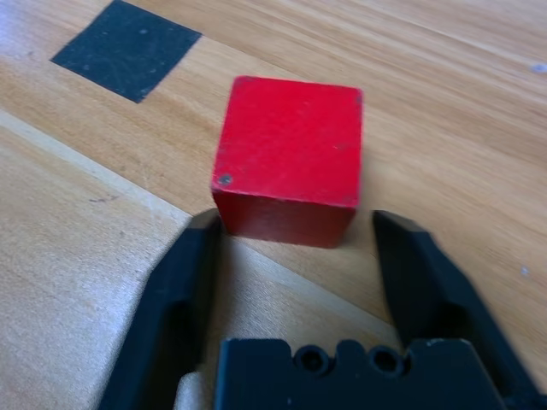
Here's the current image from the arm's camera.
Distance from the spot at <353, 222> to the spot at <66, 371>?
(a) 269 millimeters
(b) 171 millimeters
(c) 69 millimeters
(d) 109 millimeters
(d) 109 millimeters
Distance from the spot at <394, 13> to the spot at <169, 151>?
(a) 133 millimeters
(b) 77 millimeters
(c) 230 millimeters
(a) 133 millimeters
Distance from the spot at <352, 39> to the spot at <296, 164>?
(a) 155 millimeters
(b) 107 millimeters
(b) 107 millimeters
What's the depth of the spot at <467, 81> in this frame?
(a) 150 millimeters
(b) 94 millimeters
(a) 150 millimeters
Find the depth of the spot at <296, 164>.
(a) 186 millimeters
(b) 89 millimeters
(b) 89 millimeters
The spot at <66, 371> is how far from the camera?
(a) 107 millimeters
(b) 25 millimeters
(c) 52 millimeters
(a) 107 millimeters
